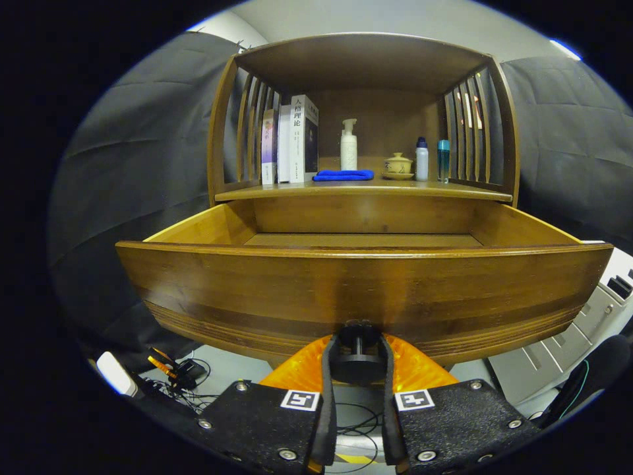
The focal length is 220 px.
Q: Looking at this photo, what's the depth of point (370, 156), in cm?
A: 59.4 cm.
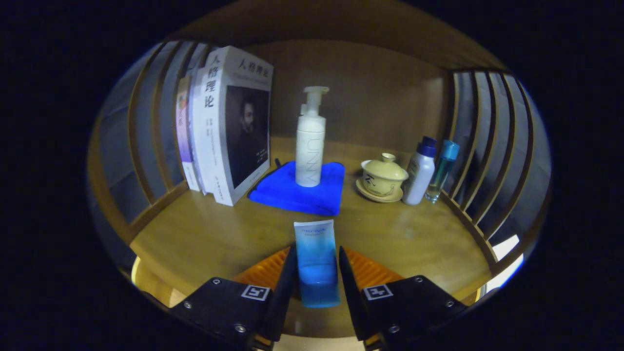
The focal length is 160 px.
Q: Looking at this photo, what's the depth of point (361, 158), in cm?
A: 33.3 cm.
